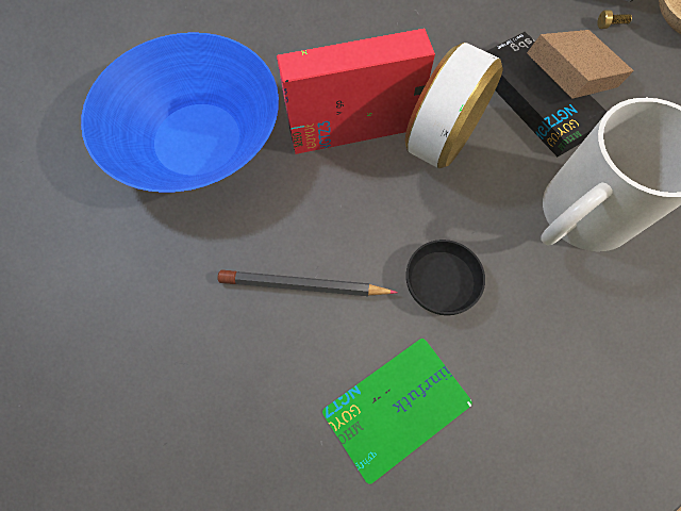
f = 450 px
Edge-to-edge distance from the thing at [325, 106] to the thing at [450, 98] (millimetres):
5
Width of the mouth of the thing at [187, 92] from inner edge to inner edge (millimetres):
143
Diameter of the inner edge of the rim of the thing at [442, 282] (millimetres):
52
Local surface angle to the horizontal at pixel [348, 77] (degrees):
90
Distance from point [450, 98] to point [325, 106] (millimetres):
89
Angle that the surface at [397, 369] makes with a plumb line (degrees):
90
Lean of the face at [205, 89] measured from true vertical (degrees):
44
